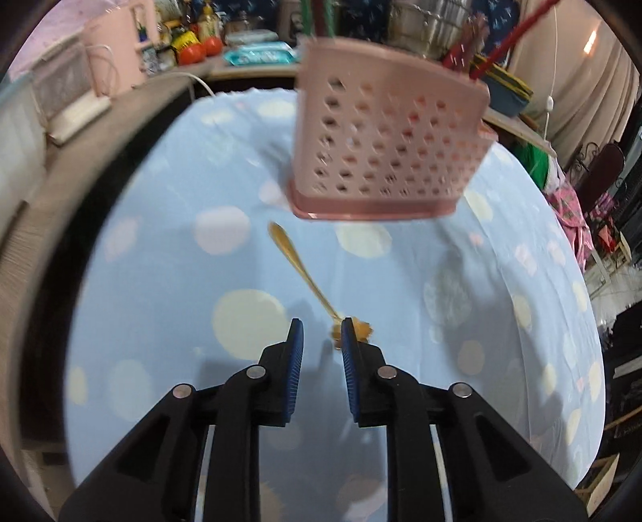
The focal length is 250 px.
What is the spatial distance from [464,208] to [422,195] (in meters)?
0.089

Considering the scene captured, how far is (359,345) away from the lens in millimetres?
98

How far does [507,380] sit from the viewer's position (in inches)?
6.08

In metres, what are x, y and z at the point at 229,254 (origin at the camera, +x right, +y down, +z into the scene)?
(-0.073, -0.005, 0.187)

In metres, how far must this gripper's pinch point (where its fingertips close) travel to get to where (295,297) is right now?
0.051

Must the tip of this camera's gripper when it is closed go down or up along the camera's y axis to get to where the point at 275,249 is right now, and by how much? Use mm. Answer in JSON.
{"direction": "up", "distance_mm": 43}

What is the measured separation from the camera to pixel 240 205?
0.696 feet

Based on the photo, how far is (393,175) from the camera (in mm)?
189

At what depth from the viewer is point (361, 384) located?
7.5 centimetres

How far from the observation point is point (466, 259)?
21.4 centimetres

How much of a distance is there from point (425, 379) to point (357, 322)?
2.69 inches

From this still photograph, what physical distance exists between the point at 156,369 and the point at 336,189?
195mm

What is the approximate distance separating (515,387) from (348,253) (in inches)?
8.05

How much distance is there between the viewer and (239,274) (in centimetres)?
18.0

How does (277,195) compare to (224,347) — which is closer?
(224,347)

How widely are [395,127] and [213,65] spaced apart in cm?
54.9

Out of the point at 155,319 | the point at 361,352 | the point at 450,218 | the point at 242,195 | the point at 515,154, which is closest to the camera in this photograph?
the point at 361,352

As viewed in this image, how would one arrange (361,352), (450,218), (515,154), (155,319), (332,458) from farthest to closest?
(515,154) > (450,218) > (155,319) > (332,458) > (361,352)

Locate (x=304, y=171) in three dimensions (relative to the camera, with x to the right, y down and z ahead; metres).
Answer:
(-0.013, -0.068, 0.180)

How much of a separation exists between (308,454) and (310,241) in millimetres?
161

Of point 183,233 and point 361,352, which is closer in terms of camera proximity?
point 361,352

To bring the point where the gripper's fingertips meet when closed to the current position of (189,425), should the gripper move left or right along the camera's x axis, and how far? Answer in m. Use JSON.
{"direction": "left", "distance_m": 0.039}

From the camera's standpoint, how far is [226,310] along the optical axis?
16.4 centimetres

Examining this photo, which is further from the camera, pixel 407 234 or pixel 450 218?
pixel 450 218

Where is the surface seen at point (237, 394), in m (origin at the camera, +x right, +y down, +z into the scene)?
(-0.026, 0.041, 0.065)

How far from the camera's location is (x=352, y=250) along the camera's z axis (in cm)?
20.3

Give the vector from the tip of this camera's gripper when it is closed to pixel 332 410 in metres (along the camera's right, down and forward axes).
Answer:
(0.007, 0.063, 0.009)
